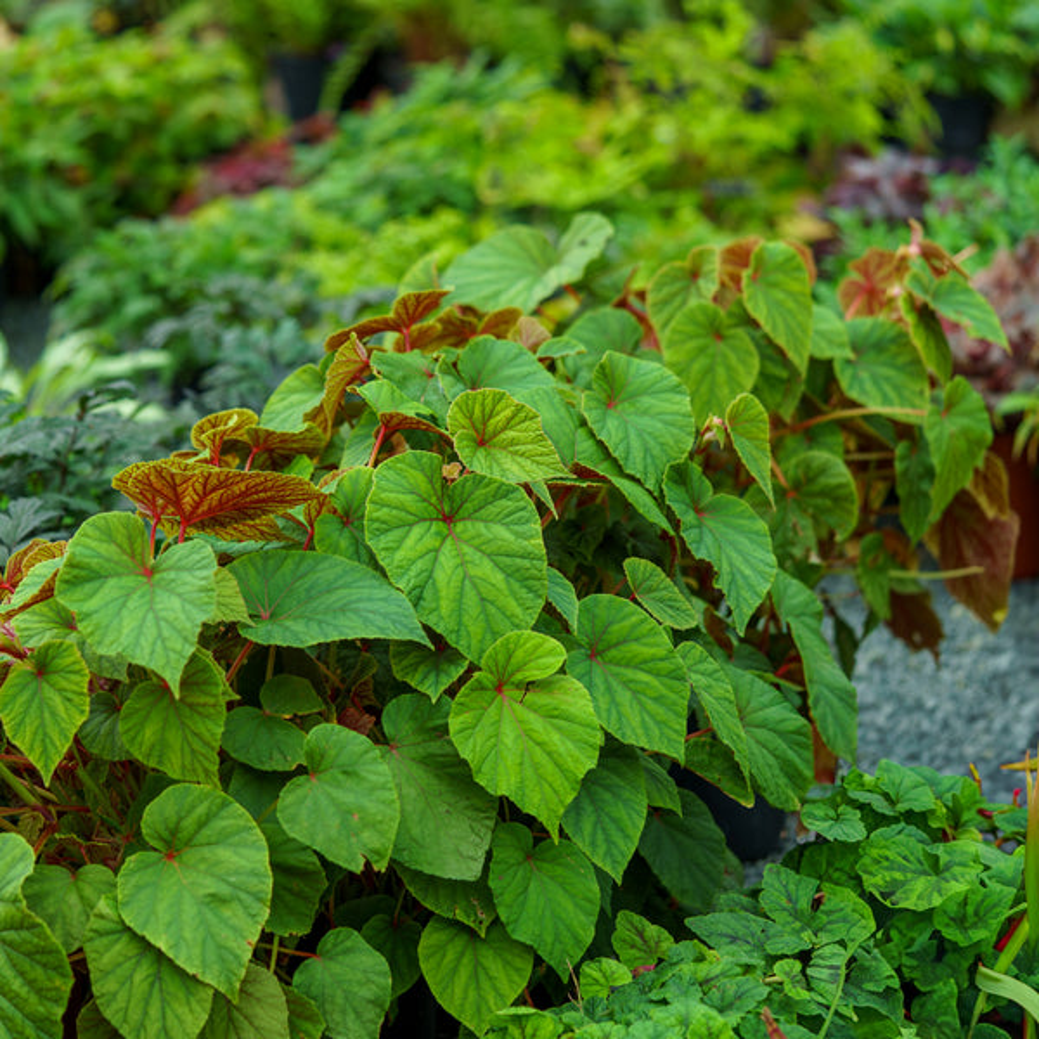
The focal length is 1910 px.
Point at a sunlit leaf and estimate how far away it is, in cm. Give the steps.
Pixel: (458, 549)
Endpoints: (383, 463), (525, 627)
Apparent span = sqrt((525 - 383)^2 + (627 - 463)^2) = 217 px
Actual span: about 14.9 cm
Distance from the camera = focal length * actual span / apparent span = 1910 * 14.9 / 217 = 131.1 cm
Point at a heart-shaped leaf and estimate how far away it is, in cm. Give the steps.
Pixel: (212, 497)
Endpoints: (113, 485), (319, 497)
Apparent span = sqrt((319 - 113)^2 + (497 - 485)^2) = 206 px
Actual span: about 13.9 cm
Distance from the camera = focal length * actual span / apparent span = 1910 * 13.9 / 206 = 128.9 cm
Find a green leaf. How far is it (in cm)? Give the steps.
Pixel: (200, 884)
Endpoints: (184, 785), (215, 987)
Apparent span = sqrt((215 - 184)^2 + (987 - 785)^2) = 204 px
Actual span: about 12.8 cm
Distance from the camera = focal length * actual span / apparent span = 1910 * 12.8 / 204 = 119.8 cm
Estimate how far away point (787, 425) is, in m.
1.741
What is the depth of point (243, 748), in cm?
128.7
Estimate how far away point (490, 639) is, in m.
1.291
